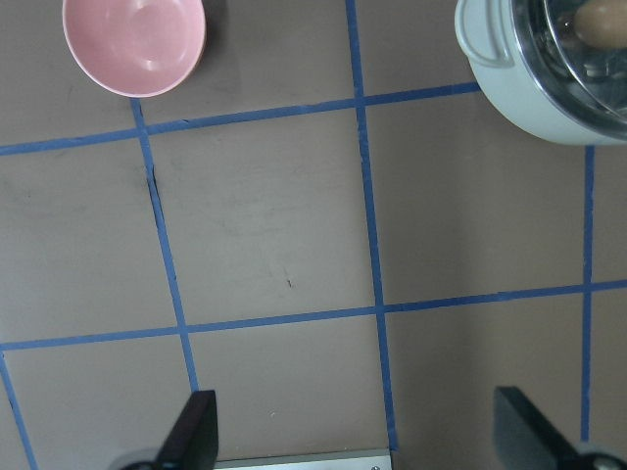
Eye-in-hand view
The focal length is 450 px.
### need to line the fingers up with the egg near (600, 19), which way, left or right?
I'd say right.

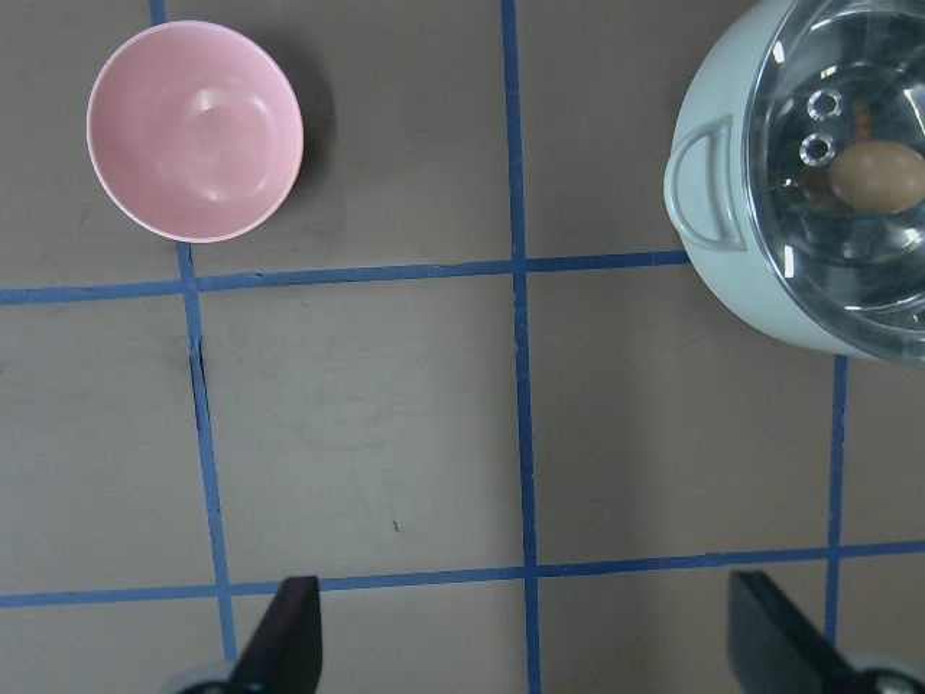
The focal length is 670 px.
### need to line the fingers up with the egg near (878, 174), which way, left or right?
I'd say right.

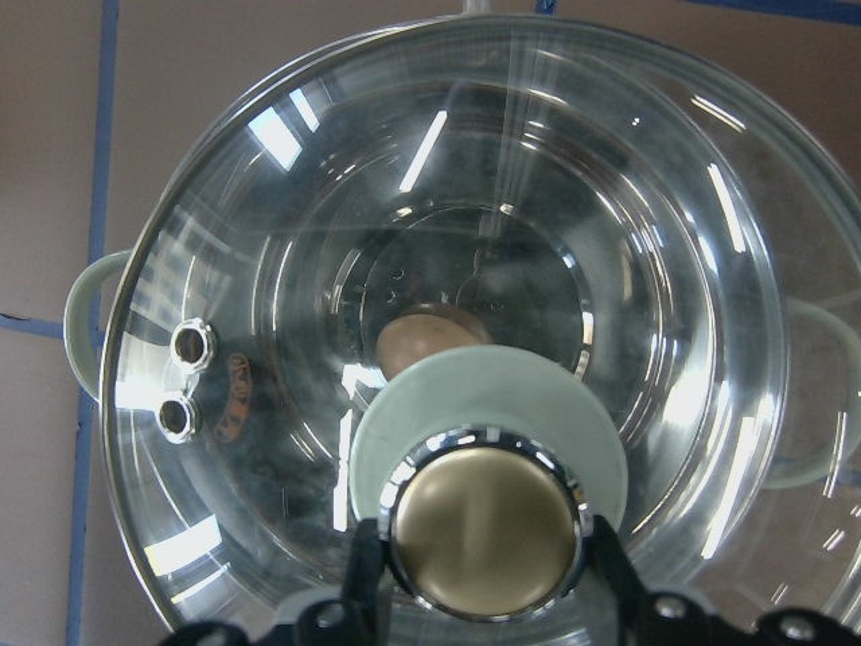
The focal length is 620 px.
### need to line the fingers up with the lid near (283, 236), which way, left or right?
I'd say left.

